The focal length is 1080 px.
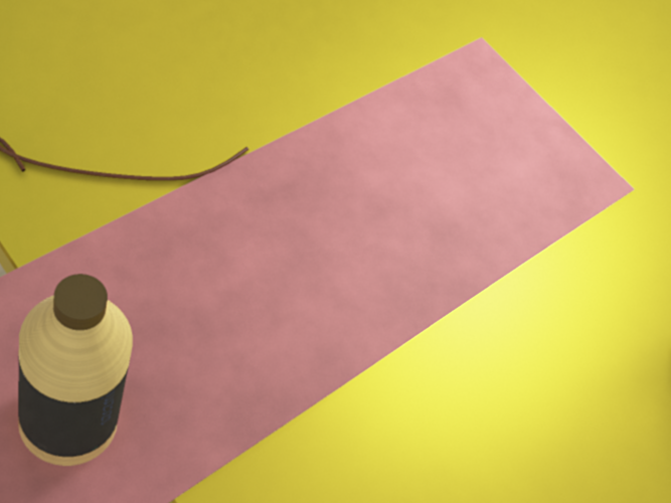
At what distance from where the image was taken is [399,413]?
2.681ft

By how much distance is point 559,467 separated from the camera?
826 mm

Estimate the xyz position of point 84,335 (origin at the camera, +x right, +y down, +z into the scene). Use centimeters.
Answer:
(-14.5, 4.8, 62.1)

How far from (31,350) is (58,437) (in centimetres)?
8.4

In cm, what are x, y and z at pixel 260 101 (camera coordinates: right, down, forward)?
(-6.6, -13.2, 95.2)

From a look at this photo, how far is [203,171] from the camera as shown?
2.917 feet

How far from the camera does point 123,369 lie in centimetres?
65.4

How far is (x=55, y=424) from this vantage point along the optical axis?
2.219 ft

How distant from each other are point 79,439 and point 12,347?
0.109 metres

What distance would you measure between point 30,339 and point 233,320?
21.5 cm

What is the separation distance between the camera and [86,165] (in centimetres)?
87.0

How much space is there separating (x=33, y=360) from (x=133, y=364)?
155 millimetres

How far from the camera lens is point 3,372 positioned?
0.756 metres

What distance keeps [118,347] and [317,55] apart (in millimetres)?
442

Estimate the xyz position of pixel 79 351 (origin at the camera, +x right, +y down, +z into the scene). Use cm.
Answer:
(-14.8, 5.8, 62.5)

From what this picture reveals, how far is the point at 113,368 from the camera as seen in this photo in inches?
25.34

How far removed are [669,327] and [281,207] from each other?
1.133 feet

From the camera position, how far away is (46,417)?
0.673 meters
